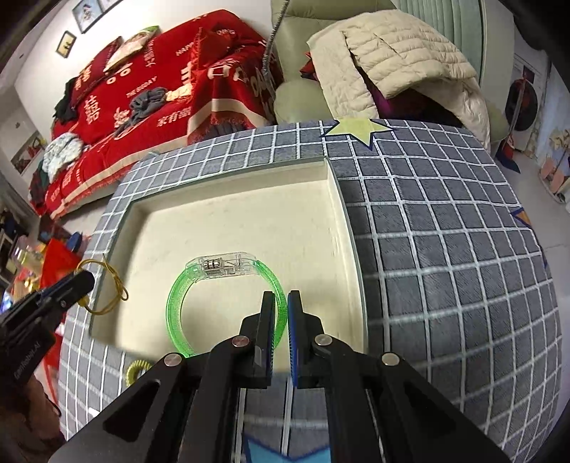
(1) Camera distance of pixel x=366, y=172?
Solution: Approx. 251 mm
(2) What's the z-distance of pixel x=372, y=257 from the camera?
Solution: Approx. 193 mm
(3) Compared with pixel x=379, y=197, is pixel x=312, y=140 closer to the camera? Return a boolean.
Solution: False
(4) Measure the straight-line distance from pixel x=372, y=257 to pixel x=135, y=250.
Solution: Approx. 296 mm
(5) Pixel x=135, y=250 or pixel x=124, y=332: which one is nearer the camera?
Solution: Pixel x=124, y=332
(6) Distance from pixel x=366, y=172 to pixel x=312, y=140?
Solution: Approx. 105 mm
